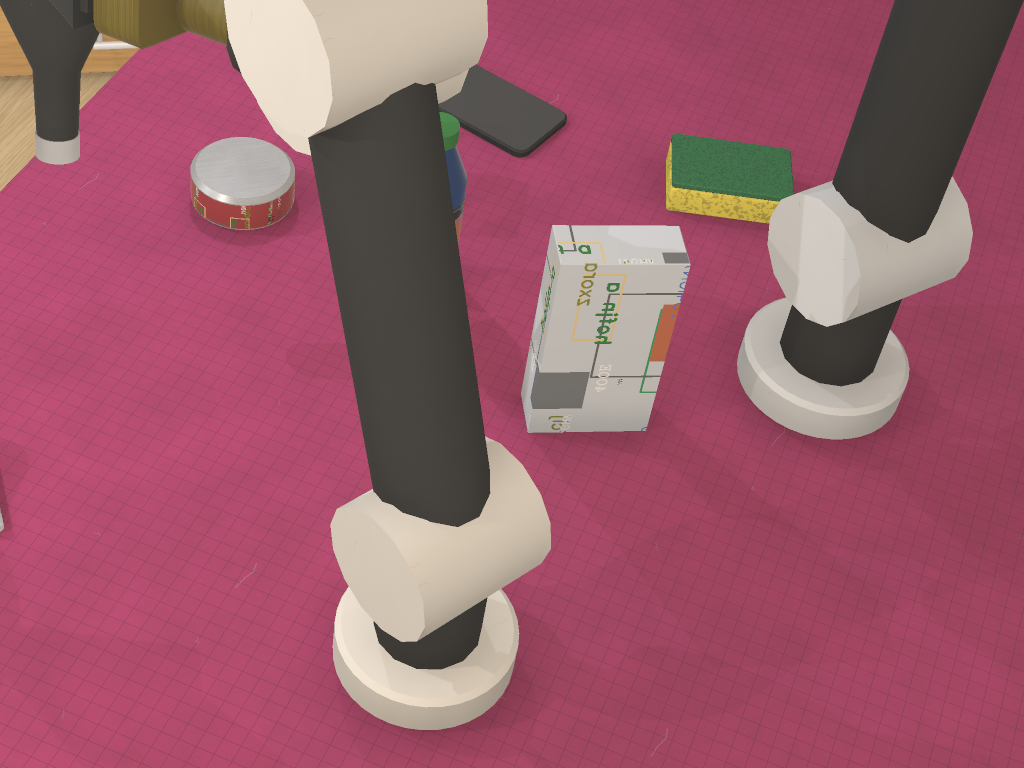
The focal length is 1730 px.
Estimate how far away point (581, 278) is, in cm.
118.9
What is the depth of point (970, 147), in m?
1.615
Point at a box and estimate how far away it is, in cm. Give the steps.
Position in the image: (603, 327)
Edge pixels: (535, 316), (669, 341)
Size in pixels = sqrt((669 - 535)^2 + (341 - 316)^2) = 136 px
True size ≈ 9.9 cm
Depth = focal length * true size / size in pixels = 1730 * 9.9 / 136 = 125.9 cm
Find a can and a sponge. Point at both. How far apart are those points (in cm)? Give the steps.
Can: pixel (242, 183), depth ≈ 140.3 cm
Sponge: pixel (726, 178), depth ≈ 148.7 cm
Difference in the image plane ≈ 40.3 cm
Depth difference = 148.7 - 140.3 = 8.4 cm
Total distance = sqrt(difference in the image plane^2 + depth difference^2) = sqrt(40.3^2 + 8.4^2) = 41.2 cm
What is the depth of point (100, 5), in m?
1.052
